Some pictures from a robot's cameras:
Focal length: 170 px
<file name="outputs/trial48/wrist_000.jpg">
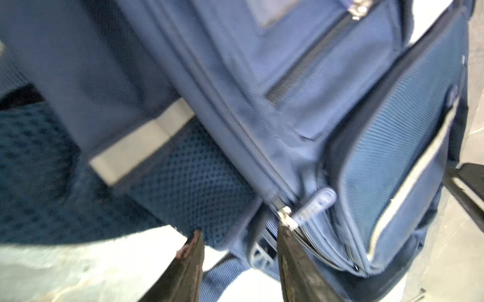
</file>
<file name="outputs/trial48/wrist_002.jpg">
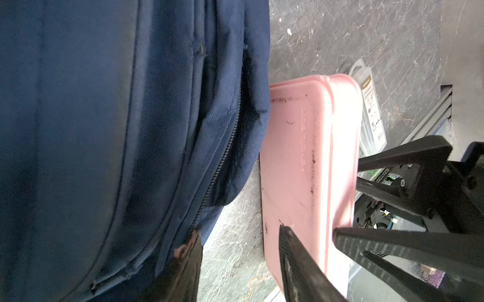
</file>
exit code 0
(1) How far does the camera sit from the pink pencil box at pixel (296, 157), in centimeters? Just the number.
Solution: 11.8
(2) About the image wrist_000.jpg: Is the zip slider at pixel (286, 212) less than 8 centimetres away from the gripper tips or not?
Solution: yes
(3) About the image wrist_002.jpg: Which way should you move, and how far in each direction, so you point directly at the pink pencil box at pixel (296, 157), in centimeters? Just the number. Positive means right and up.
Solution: (3.9, 2.7)
